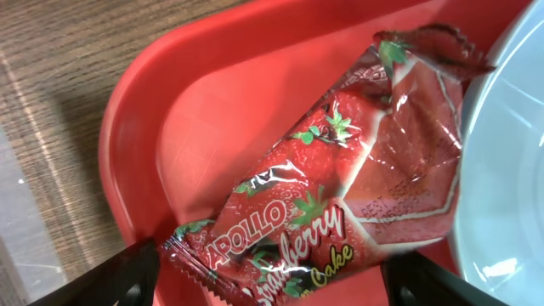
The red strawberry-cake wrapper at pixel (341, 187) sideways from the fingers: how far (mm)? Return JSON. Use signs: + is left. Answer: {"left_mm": -20}
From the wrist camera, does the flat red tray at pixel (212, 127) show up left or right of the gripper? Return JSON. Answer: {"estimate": "left"}
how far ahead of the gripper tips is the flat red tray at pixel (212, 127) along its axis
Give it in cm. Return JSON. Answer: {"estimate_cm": 3}
